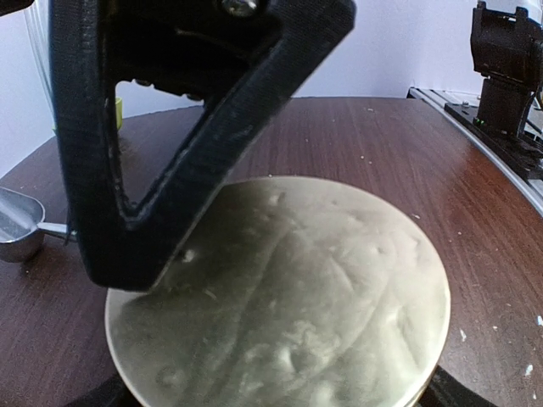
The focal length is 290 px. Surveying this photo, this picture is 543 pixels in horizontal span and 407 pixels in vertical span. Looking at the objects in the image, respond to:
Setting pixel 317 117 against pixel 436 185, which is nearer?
pixel 436 185

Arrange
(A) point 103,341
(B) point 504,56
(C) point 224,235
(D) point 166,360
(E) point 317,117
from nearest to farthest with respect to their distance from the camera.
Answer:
(D) point 166,360 < (C) point 224,235 < (A) point 103,341 < (B) point 504,56 < (E) point 317,117

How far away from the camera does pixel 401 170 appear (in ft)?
0.737

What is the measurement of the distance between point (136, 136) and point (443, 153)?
377 millimetres

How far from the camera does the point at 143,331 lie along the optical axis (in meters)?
0.052

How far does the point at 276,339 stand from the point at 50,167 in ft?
1.408

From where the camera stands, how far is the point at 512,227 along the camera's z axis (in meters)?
0.157

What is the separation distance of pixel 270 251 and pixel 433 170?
0.698 ft

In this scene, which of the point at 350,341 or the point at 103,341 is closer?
the point at 350,341

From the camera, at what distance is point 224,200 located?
87mm

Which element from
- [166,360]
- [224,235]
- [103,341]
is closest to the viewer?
[166,360]

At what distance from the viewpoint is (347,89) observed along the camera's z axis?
462 millimetres

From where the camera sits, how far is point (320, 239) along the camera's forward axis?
7.1 cm

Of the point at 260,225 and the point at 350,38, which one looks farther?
the point at 350,38

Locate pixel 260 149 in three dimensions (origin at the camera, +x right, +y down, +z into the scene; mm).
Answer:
(-17, -61, 273)

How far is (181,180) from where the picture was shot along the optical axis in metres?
0.054

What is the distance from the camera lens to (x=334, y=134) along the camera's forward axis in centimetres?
29.1

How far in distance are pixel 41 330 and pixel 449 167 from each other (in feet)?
1.096

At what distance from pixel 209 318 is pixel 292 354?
0.061ft

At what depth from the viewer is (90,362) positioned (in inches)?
4.26

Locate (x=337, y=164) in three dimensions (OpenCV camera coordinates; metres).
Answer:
(0.050, -0.042, 0.239)

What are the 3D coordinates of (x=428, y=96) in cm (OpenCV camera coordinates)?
(25.5, -19.7, 41.2)

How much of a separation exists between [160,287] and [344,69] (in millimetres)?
481
